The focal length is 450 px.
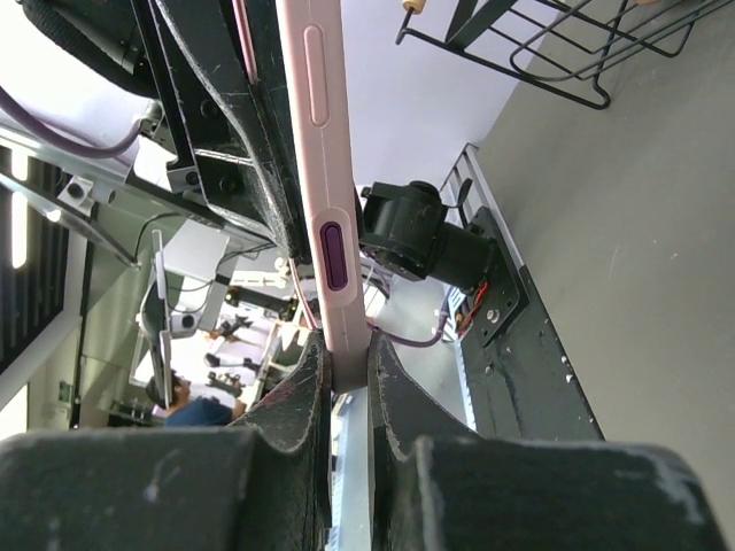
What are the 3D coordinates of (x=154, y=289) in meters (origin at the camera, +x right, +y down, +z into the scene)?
(-0.321, 0.016, 0.675)

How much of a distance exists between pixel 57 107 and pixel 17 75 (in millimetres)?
65

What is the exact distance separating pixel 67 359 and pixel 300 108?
5059 millimetres

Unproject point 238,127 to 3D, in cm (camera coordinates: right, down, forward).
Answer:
(-4.0, -4.7, 14.0)

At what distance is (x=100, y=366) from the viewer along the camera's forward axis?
4356 mm

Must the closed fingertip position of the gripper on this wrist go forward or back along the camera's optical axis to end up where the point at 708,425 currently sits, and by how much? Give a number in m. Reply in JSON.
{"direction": "forward", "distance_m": 0.071}

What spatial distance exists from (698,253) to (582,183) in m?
0.151

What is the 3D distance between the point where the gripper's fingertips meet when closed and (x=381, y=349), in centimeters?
2.8

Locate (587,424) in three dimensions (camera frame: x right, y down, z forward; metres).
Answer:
(0.143, 0.094, 0.290)

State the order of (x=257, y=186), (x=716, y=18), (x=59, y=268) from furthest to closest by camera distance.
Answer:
1. (x=59, y=268)
2. (x=716, y=18)
3. (x=257, y=186)

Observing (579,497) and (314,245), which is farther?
(314,245)

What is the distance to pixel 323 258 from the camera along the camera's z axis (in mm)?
105

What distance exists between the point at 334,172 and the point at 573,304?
0.305 m

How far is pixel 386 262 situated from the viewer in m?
0.451

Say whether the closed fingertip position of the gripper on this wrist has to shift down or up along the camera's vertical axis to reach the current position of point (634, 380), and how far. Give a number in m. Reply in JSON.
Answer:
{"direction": "down", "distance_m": 0.041}

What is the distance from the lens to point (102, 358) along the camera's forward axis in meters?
4.339

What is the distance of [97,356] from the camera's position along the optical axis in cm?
432.7

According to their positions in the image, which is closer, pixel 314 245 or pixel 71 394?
pixel 314 245

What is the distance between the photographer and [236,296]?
149.7 cm

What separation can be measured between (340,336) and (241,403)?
3021mm

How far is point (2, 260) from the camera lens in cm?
331.1

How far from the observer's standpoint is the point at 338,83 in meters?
0.088

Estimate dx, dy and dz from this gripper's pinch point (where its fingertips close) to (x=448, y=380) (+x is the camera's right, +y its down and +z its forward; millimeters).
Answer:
(93, 91, 345)

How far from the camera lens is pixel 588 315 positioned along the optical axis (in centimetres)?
32.8

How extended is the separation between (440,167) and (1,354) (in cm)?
438.2

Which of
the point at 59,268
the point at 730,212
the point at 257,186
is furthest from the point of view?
the point at 59,268

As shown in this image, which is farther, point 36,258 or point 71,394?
point 71,394
